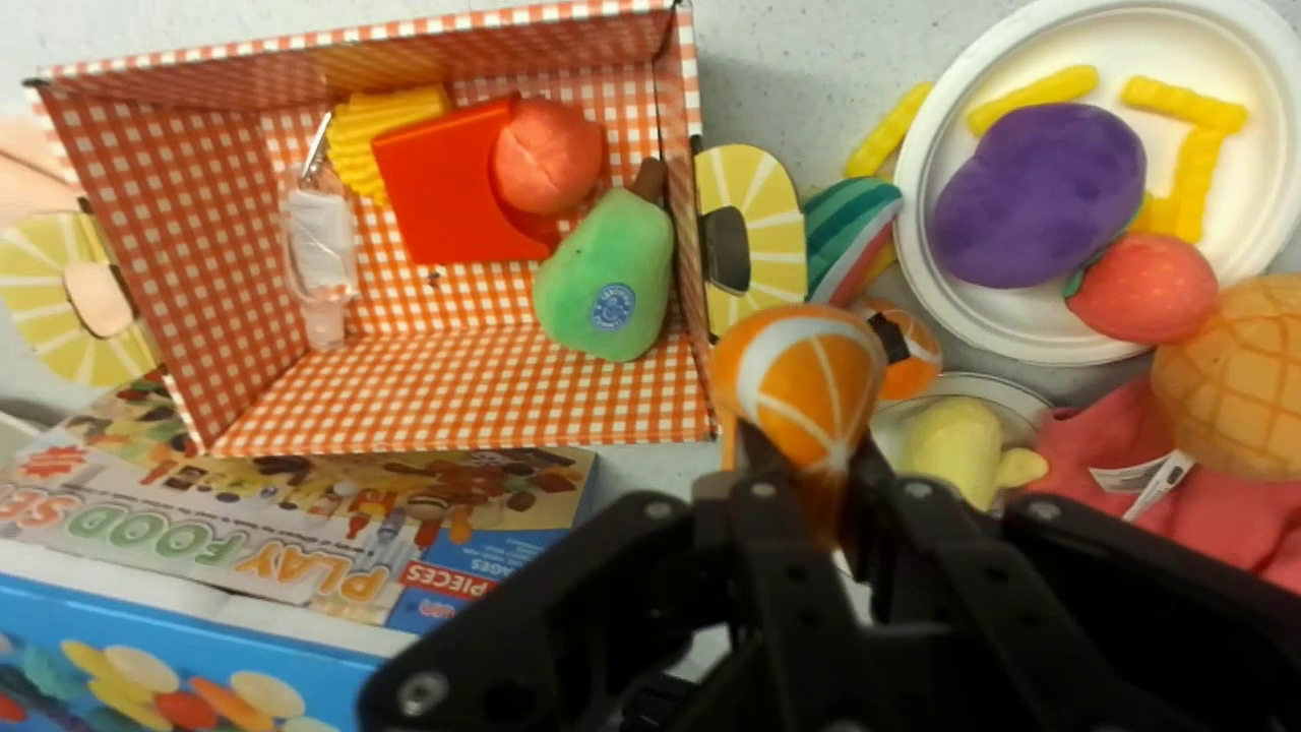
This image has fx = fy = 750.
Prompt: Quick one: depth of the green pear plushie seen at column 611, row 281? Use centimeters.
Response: About 33.8 cm

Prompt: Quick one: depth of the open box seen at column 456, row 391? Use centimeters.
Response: About 37.6 cm

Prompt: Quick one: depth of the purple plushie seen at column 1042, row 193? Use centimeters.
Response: About 30.1 cm

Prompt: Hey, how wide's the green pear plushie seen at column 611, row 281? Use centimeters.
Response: About 7.6 cm

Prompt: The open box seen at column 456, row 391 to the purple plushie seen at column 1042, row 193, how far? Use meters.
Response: About 0.279 m

